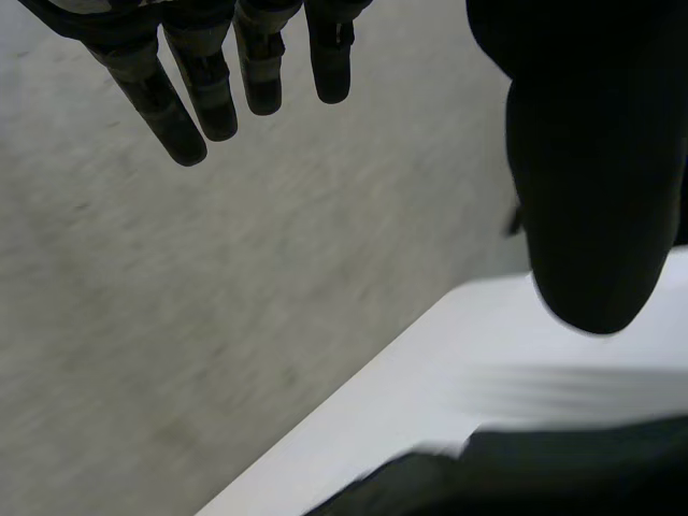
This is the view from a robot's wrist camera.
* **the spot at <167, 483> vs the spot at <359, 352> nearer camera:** spot at <167, 483>
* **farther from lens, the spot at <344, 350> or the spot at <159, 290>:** spot at <344, 350>
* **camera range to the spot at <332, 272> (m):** 0.749
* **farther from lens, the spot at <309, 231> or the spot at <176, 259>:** spot at <309, 231>
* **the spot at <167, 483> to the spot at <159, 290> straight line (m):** 0.253
